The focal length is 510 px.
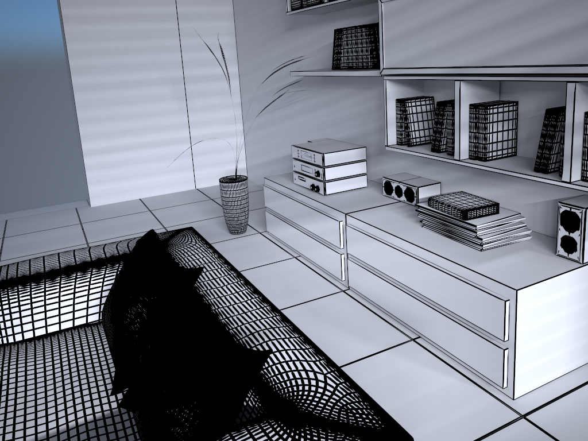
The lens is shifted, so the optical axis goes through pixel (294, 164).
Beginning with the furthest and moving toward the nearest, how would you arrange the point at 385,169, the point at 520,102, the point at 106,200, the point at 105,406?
the point at 106,200, the point at 385,169, the point at 520,102, the point at 105,406

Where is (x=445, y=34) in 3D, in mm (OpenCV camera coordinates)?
(685, -586, 2290)

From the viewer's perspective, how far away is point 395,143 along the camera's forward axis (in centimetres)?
285

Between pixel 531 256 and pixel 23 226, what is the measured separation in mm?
4157

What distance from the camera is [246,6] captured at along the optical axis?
16.5 feet

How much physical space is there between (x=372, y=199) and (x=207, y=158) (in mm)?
2804

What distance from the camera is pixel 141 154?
5.14 metres

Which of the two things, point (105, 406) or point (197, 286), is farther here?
point (197, 286)

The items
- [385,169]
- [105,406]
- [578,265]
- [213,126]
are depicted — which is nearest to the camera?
[105,406]

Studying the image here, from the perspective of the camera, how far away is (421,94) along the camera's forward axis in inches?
114

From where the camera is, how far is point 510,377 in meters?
1.91

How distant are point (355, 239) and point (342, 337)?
53 centimetres

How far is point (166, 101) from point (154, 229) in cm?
154

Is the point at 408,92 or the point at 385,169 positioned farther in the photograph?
the point at 385,169

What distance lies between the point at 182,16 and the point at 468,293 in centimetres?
412

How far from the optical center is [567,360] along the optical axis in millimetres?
2031

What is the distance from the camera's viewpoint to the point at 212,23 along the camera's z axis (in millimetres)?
5261

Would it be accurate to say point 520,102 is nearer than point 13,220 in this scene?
Yes

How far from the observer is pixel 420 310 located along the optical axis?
2305 mm

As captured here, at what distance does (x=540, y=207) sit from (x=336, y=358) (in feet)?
3.80

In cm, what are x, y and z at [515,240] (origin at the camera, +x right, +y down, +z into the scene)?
(98, 34, 224)

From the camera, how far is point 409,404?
1.93 meters

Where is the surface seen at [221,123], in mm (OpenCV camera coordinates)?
(-786, -438, 5474)
